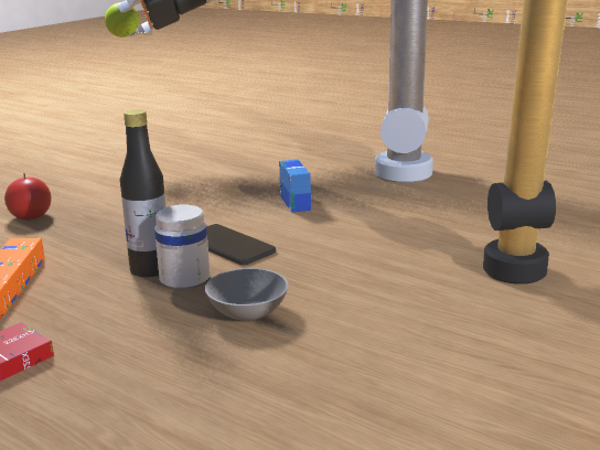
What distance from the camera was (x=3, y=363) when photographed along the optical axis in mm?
834

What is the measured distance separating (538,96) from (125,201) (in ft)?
1.80

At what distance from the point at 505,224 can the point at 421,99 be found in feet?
1.48

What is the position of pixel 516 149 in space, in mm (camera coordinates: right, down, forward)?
(272, -95, 987)

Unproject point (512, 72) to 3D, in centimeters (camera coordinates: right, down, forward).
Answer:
(63.2, -45.6, 234.1)

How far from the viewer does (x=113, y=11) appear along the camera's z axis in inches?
56.94

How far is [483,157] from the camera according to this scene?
156.4 centimetres

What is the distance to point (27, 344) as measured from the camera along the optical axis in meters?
0.87

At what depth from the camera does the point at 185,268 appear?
1.02 m

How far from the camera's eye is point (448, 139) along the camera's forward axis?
1688 mm

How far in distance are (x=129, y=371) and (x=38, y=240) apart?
1.168 feet

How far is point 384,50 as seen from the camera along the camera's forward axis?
277.2cm

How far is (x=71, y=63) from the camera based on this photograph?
272.1 cm

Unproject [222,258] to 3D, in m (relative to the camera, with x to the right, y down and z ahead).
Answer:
(-0.115, 0.050, 1.131)

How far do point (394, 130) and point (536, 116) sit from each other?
45.9 cm

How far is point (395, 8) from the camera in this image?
134.3 centimetres
